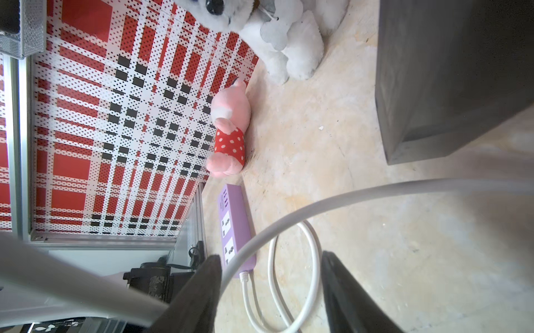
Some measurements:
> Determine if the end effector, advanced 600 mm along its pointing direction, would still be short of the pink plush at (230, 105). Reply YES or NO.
NO
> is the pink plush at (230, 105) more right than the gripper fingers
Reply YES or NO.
NO
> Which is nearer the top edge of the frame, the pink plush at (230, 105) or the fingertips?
the pink plush at (230, 105)
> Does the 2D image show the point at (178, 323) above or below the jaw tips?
below
